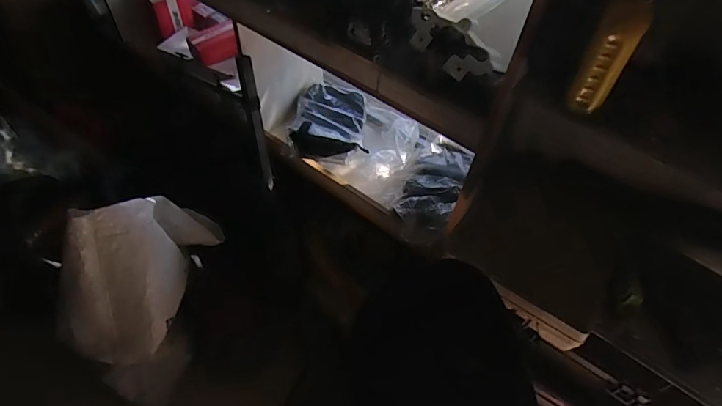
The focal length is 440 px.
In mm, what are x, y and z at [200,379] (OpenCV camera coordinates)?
(-493, 545, 1355)

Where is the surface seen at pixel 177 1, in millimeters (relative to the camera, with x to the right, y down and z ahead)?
(-612, -671, 1466)

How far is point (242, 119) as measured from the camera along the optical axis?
1206 millimetres

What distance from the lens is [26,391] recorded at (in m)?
1.04

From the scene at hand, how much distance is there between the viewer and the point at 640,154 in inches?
22.60

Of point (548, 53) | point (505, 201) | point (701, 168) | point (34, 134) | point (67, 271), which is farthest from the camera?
point (34, 134)

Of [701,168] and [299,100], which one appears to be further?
[299,100]

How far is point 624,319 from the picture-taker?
29.11 inches

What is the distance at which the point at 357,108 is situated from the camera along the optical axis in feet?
4.39

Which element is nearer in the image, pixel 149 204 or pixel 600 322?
pixel 600 322

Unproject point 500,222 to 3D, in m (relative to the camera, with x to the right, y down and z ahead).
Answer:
(0.278, 0.039, 0.875)

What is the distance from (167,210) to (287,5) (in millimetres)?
588

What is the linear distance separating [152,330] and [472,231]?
79.3cm

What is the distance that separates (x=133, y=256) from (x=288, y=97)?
0.62m

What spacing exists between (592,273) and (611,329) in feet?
0.31

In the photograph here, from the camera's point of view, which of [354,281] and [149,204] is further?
[354,281]

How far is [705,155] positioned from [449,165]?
0.63 meters

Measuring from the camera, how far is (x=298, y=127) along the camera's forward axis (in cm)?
123.8

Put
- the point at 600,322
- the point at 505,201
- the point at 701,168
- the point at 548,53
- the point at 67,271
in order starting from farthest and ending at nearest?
the point at 67,271 > the point at 505,201 > the point at 600,322 > the point at 548,53 > the point at 701,168

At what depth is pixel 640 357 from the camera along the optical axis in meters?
0.72

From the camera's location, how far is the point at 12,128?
1266 mm

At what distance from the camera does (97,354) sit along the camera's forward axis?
3.594ft

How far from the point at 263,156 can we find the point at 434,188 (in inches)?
18.79
